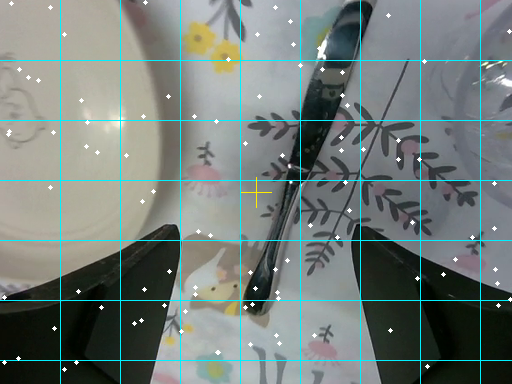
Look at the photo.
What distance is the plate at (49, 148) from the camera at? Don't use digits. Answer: Twenty centimetres
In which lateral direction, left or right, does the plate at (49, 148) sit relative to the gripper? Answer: Left
